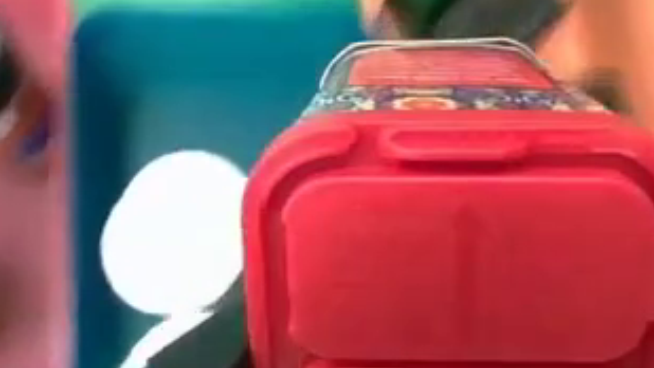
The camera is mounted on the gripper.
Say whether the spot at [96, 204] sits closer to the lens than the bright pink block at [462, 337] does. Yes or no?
no

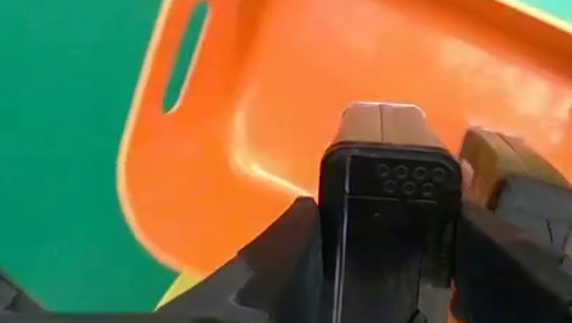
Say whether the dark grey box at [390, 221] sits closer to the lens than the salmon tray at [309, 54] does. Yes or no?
yes

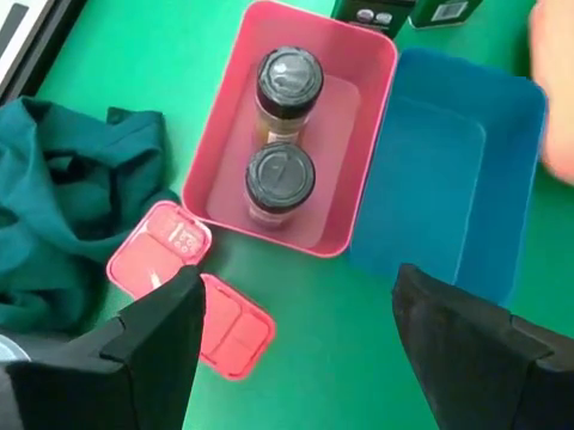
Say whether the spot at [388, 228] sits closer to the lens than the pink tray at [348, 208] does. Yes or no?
no

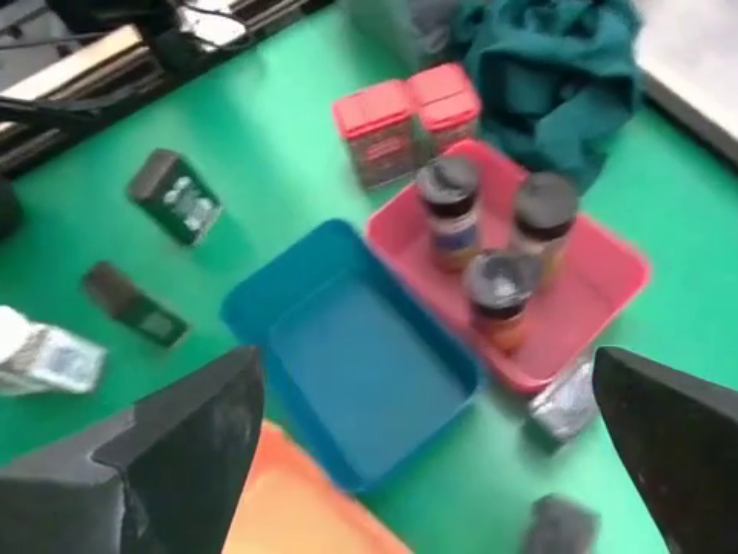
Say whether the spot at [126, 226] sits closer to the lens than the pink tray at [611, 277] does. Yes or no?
no

